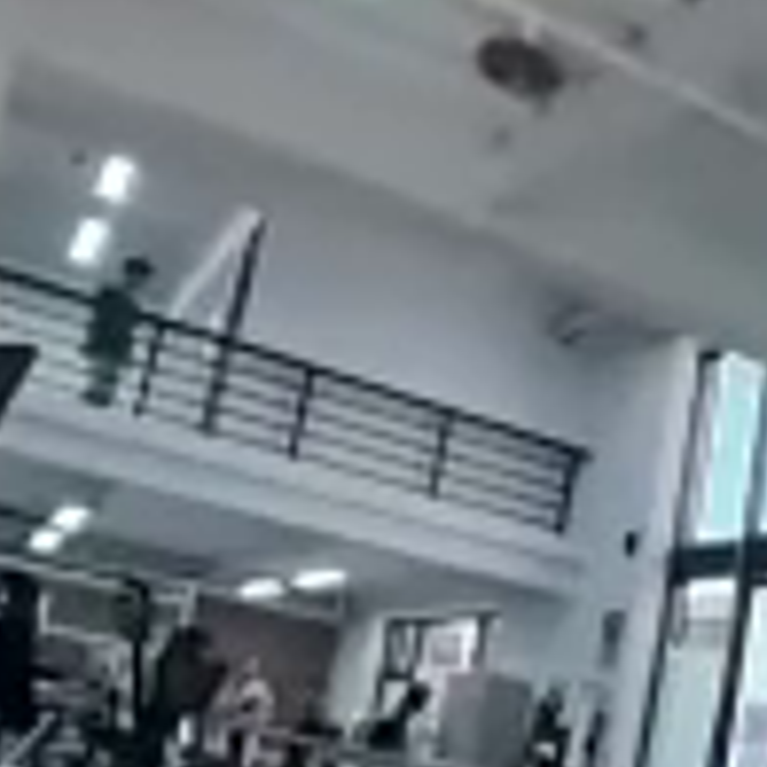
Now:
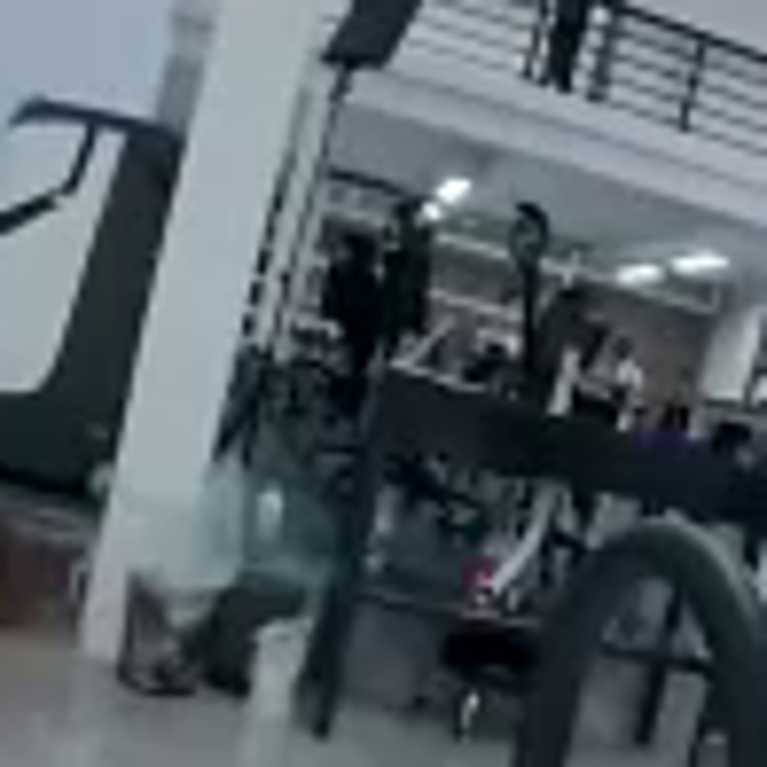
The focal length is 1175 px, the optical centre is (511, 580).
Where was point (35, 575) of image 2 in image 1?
out of view
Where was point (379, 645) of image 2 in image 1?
out of view
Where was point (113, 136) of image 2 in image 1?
out of view
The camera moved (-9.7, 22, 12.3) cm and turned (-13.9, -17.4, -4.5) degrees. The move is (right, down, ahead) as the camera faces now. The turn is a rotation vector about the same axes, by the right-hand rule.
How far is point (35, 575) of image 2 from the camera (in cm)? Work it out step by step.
Same point in image 1: out of view, so can't triangulate
Depth ≈ 284.4 cm
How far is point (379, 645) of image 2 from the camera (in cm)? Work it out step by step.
Same point in image 1: out of view, so can't triangulate
Depth ≈ 319.3 cm
